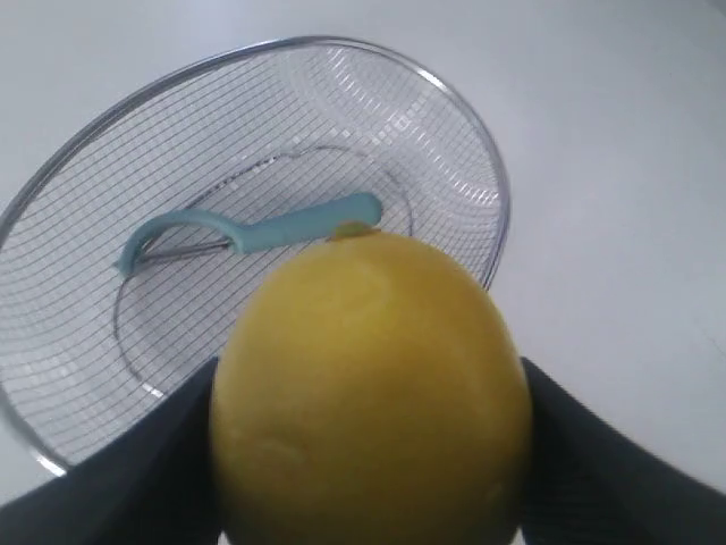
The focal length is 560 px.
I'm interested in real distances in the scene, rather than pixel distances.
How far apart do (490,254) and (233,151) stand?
174 mm

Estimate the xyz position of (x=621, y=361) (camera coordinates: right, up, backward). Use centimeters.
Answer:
(17.8, -7.9, -38.6)

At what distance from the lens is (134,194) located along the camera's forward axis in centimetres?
32.5

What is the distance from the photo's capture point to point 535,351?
37.4 centimetres

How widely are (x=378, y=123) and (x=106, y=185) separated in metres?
0.178

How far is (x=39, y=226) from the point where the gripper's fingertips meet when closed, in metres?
0.232

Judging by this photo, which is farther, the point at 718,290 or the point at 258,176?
the point at 718,290

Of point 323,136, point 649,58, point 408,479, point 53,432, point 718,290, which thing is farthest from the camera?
point 649,58

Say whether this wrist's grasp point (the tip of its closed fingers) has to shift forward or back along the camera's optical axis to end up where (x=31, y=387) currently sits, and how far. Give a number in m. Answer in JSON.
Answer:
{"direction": "forward", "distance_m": 0.136}

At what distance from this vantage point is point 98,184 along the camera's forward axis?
0.308 m

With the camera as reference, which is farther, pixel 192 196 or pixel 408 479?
pixel 192 196

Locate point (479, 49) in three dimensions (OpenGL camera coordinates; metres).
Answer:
(0.102, 0.171, -0.486)

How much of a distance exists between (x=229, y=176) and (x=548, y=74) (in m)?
0.304

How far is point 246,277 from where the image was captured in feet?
1.107

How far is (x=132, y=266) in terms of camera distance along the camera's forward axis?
315 millimetres

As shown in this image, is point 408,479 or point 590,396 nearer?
point 408,479

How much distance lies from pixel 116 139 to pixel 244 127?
83 millimetres

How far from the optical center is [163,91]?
1.018ft

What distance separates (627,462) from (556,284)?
0.340 metres

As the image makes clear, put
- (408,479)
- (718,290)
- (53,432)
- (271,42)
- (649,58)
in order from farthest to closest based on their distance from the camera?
(649,58) > (718,290) > (271,42) > (53,432) > (408,479)

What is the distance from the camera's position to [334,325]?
0.085 metres

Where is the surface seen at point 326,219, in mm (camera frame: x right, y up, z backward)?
(-22, 17, -344)

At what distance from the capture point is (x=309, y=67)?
0.370 metres

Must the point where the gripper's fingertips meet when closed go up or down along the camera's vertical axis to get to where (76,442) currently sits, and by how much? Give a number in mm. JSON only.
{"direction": "down", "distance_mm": 60}

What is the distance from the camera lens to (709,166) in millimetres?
493

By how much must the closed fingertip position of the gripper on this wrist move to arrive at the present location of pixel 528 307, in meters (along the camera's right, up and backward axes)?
(0.113, -0.010, -0.267)

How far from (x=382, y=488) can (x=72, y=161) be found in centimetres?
26.9
